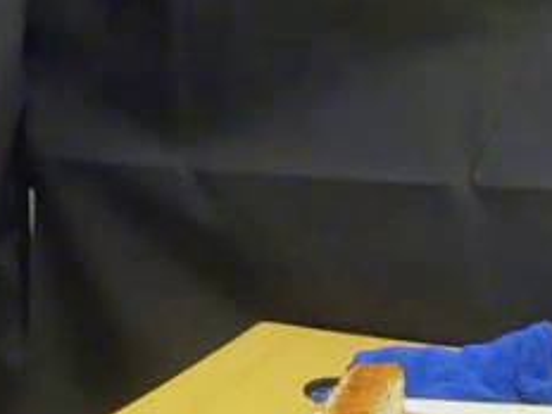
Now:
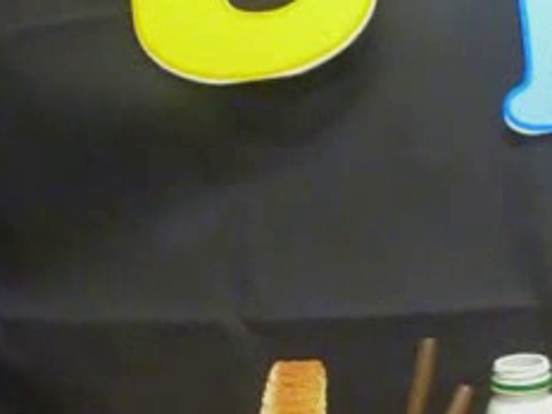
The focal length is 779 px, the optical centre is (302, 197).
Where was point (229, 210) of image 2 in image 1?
[472, 74]
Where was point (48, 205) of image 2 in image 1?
[268, 59]
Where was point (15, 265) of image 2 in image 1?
[223, 121]
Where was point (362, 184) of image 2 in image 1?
out of view
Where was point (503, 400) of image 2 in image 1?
out of view
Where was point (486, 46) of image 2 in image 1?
out of view
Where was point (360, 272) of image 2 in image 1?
out of view
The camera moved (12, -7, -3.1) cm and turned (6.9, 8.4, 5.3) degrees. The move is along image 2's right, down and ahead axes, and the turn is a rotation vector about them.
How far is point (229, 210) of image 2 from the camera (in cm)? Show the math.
In image 1: (472, 74)
Lens distortion: too large to triangulate
Estimated depth ≈ 79.0 cm
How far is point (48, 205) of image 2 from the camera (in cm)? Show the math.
In image 1: (268, 59)
Lens distortion: too large to triangulate
Estimated depth ≈ 84.7 cm
